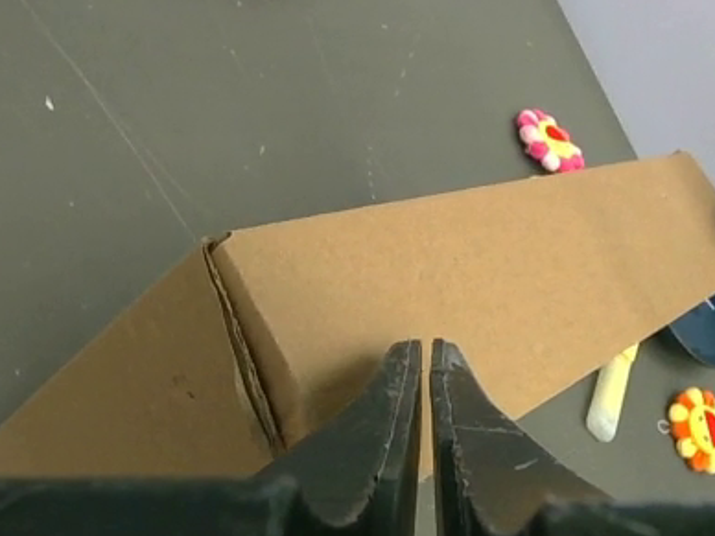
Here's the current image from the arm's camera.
Of pixel (x=480, y=58) and pixel (x=570, y=6), the more distant from the viewpoint is pixel (x=570, y=6).
The z-distance from the camera to pixel (x=100, y=255) is 328 millimeters.
Pixel (x=612, y=199) sits 247 millimeters from the camera.
The camera is separated from pixel (x=19, y=520) by 35 millimeters.
